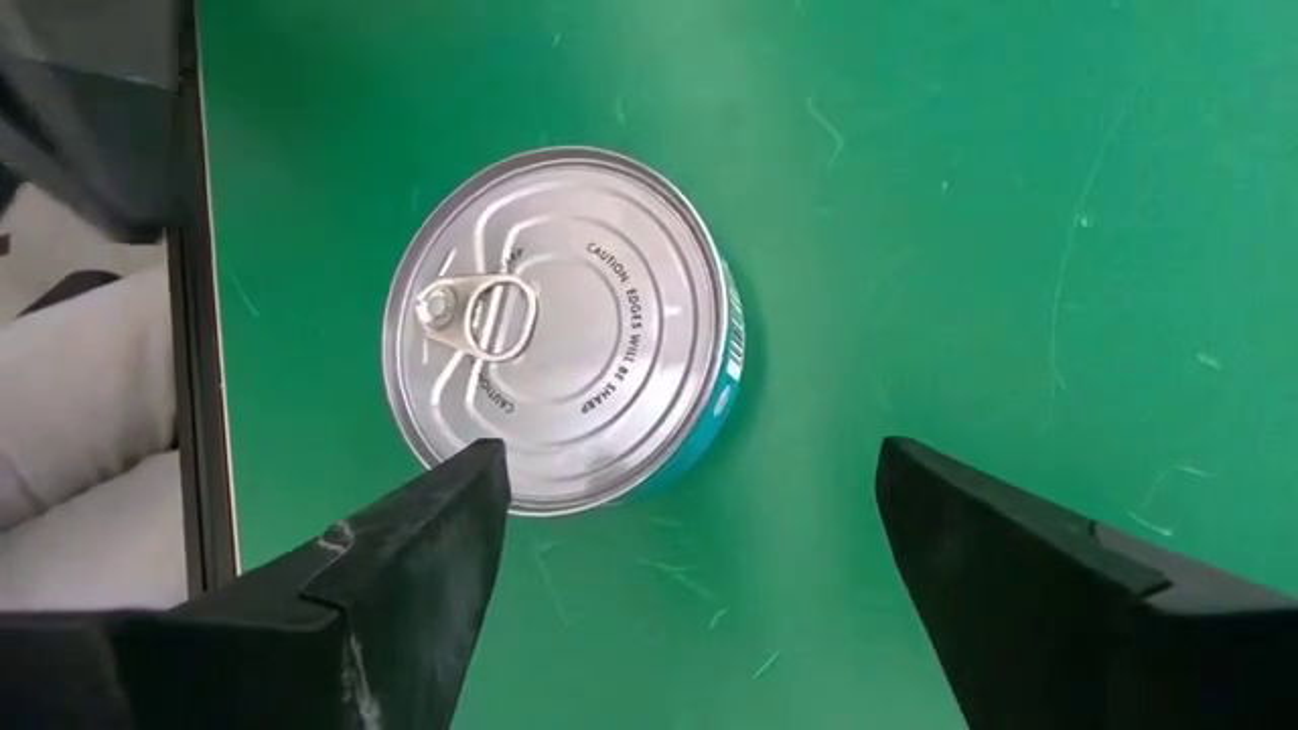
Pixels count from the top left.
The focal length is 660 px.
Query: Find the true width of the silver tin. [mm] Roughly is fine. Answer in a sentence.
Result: The physical width of the silver tin comes out to 89mm.
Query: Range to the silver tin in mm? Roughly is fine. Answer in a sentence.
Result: The distance between the lens and the silver tin is 158mm.
